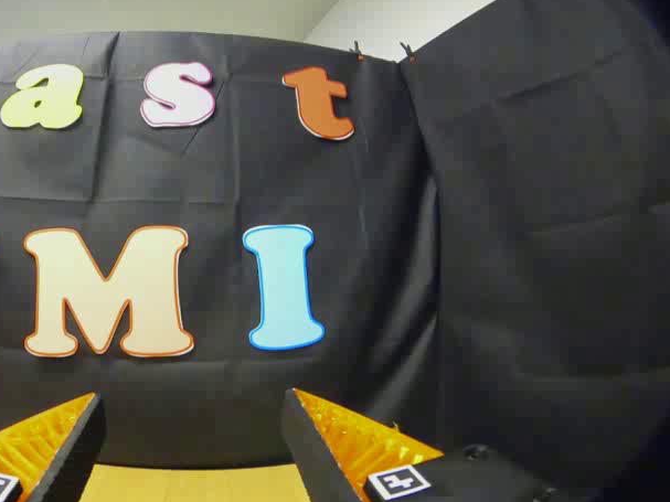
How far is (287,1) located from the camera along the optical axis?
205.2cm

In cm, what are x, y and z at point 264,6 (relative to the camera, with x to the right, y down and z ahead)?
(-31.1, -208.8, 205.0)

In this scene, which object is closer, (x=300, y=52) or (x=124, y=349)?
(x=124, y=349)

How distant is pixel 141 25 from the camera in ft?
6.040

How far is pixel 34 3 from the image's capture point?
1124 mm

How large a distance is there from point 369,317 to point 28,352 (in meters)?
0.751

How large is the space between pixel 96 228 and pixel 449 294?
2.851 ft

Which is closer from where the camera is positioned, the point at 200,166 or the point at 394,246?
the point at 200,166

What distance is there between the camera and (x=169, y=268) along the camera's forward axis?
648 mm

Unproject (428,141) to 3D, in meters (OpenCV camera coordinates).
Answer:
(0.335, -0.387, 1.094)

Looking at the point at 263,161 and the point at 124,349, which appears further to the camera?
the point at 263,161

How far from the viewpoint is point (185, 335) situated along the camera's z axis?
62.4 centimetres

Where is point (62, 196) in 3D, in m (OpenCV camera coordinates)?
(-0.573, -0.136, 0.581)

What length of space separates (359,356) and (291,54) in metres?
1.066

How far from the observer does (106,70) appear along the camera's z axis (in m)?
0.693

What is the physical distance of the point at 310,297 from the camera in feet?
2.508

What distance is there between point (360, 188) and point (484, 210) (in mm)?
346

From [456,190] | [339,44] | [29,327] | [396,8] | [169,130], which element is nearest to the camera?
[29,327]

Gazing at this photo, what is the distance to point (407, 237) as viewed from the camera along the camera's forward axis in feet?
3.090

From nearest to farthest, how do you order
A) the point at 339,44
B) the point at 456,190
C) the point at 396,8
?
1. the point at 456,190
2. the point at 396,8
3. the point at 339,44

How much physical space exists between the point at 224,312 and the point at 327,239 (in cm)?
30.6

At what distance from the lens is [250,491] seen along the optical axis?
1.707 ft

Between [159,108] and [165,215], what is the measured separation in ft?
1.153
